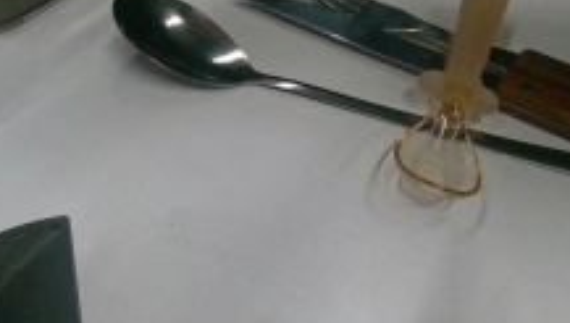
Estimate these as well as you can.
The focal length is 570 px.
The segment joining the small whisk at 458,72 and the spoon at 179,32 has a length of 3.7 inches.
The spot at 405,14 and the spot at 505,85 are 2.2 inches apart.
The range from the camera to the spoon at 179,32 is 7.7 inches.
